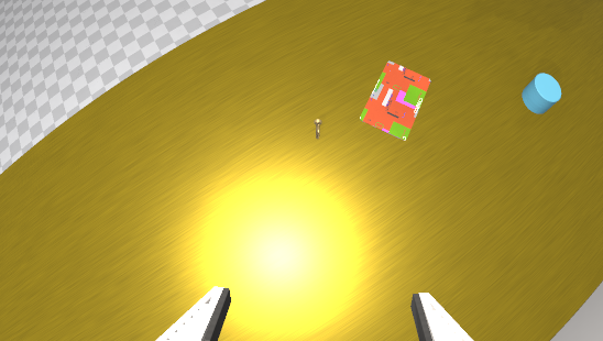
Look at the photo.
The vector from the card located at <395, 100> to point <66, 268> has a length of 40.6 cm.
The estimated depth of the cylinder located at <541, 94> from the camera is 34.9 cm.
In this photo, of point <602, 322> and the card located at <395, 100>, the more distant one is point <602, 322>.
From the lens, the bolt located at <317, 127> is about 37.3 cm away.
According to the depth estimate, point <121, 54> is 120.8 cm from the camera.
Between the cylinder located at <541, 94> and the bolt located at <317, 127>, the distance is 25.8 cm.
